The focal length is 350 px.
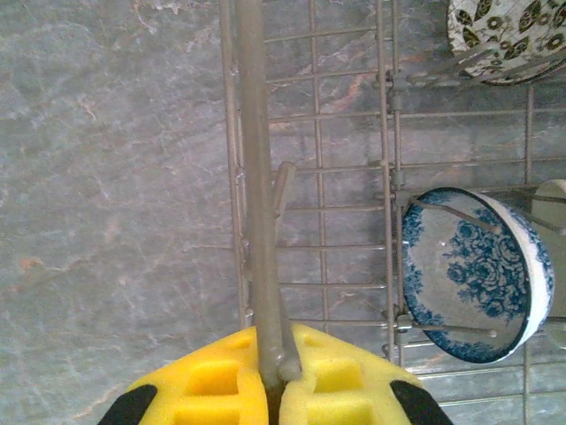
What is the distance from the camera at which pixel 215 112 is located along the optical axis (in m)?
0.292

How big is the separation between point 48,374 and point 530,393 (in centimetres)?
44.4

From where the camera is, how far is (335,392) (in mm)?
60

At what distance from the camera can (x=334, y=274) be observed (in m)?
0.309

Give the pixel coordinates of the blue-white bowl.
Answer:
(473,274)

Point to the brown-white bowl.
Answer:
(504, 35)

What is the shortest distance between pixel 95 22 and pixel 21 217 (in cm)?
17.2

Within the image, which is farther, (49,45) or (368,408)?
(49,45)

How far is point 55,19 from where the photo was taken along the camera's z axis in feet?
0.915

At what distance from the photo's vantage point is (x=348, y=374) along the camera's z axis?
7.1cm

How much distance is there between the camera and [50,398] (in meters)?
0.302

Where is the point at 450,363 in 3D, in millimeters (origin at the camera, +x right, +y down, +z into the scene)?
(161, 140, 322)

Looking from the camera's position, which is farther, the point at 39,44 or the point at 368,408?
the point at 39,44

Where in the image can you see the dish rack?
[250,133]

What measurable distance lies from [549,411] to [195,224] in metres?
0.379

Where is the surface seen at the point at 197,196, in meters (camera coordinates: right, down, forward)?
(-0.069, -0.015, 0.297)

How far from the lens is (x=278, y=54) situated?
29.2 cm

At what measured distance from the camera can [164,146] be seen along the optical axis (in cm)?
29.2

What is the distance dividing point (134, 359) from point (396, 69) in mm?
341
